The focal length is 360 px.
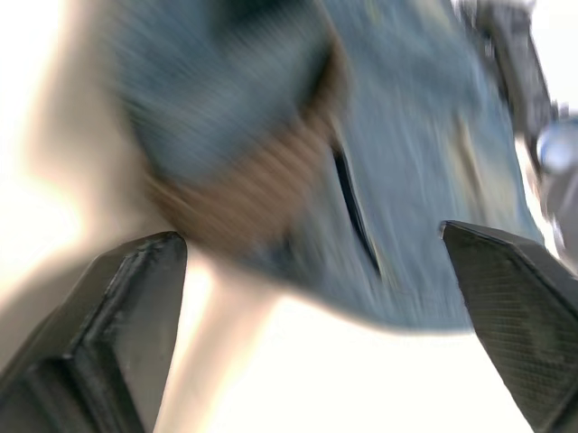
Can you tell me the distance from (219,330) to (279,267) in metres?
0.030

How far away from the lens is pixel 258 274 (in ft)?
0.393

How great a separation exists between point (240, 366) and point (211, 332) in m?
0.016

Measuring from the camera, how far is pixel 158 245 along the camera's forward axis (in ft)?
0.257

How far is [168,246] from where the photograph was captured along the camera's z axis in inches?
3.23

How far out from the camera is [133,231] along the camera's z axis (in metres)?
0.091

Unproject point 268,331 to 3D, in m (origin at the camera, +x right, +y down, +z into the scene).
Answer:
(-0.007, 0.041, 0.123)

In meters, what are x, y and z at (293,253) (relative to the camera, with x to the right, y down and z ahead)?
(0.001, 0.015, 0.129)

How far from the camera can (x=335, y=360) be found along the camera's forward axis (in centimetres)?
14.0

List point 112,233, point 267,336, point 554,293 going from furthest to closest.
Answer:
point 267,336 → point 112,233 → point 554,293

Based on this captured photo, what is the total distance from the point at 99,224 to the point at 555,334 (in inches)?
3.98

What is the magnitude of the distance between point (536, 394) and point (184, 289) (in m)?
0.085

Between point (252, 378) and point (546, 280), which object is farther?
point (252, 378)

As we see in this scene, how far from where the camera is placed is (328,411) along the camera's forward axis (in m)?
0.133

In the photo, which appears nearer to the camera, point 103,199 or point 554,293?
point 554,293

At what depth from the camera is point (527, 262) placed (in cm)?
6.6

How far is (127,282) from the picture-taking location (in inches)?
2.53

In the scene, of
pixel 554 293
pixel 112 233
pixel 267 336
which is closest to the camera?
pixel 554 293

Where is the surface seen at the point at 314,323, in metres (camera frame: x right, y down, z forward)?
(0.010, 0.043, 0.137)

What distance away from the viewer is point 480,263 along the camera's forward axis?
8.1cm

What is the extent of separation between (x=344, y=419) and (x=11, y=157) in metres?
0.140

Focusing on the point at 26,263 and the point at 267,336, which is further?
the point at 267,336

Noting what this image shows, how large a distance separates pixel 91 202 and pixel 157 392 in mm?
50
